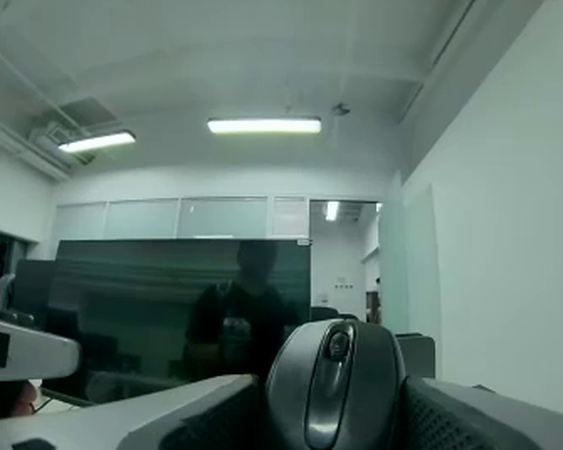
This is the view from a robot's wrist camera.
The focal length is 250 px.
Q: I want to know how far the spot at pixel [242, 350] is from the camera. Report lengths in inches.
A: about 18.0 in
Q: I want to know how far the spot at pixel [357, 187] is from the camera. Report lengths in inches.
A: about 139.3 in
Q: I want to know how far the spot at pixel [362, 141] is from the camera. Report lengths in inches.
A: about 146.1 in
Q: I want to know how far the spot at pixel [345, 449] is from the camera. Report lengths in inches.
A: about 2.8 in
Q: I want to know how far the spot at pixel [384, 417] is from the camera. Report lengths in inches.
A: about 3.1 in
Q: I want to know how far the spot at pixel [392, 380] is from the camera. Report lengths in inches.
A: about 3.5 in
